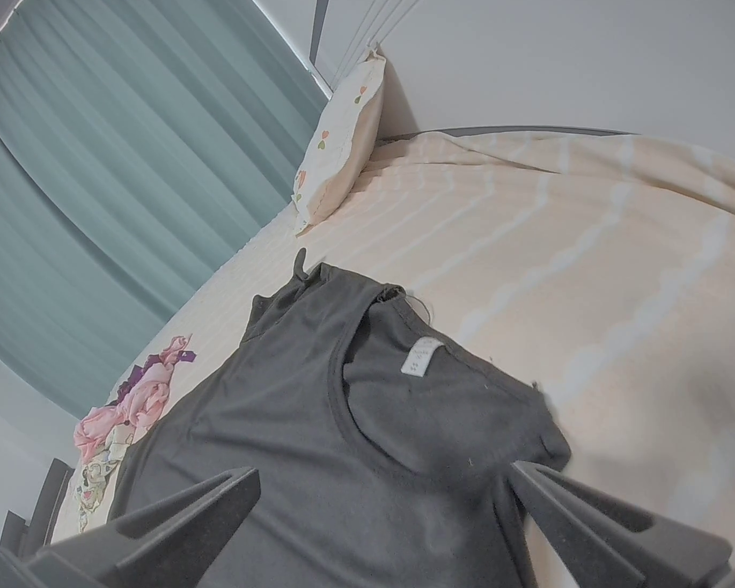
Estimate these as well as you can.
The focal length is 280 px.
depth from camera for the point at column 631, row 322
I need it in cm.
It's roughly 11.4 cm from the lens.
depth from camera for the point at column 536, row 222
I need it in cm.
About 22.3 cm from the camera.
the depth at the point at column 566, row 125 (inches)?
9.8 in, roughly.
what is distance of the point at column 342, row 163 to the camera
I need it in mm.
It's roughly 561 mm from the lens.
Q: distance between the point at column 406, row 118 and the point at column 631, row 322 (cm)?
They're about 67.1 cm apart.
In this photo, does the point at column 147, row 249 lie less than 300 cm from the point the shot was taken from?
Yes.
